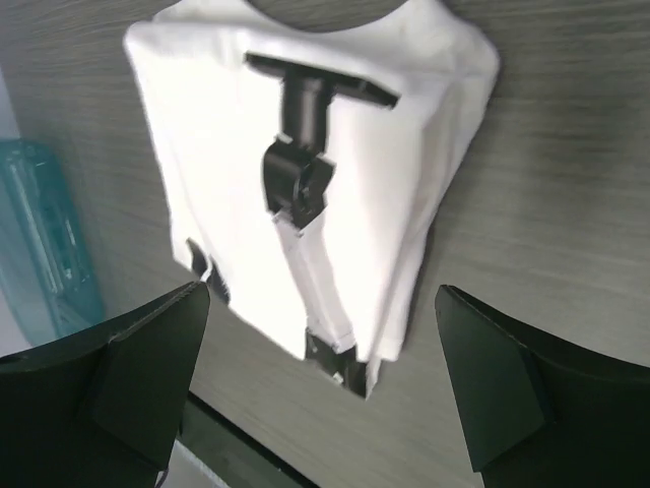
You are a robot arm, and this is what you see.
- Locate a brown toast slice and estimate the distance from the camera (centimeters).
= brown toast slice not visible
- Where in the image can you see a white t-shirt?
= (223, 132)
